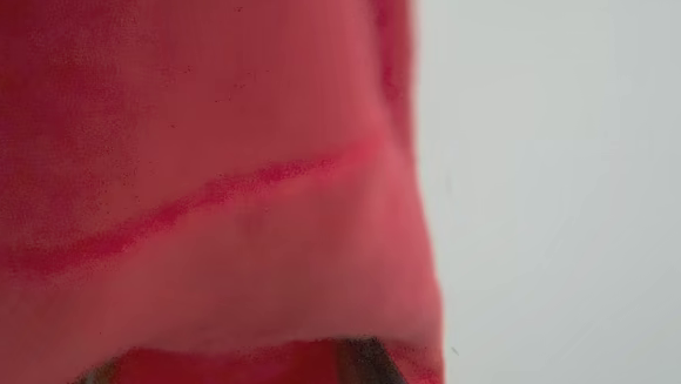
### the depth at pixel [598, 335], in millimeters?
~526 mm

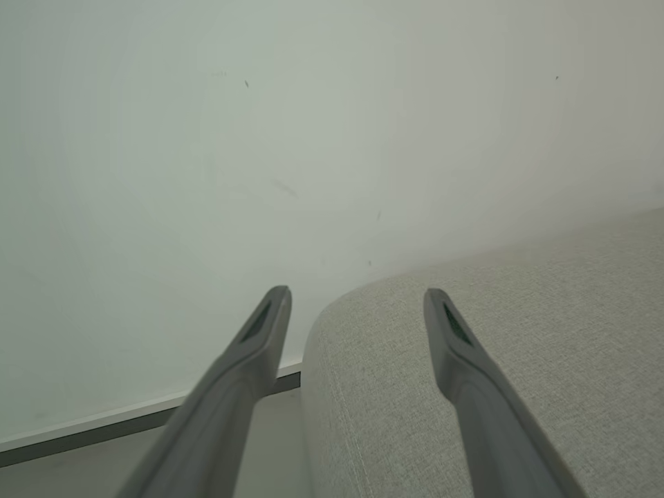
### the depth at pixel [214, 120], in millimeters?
~541 mm

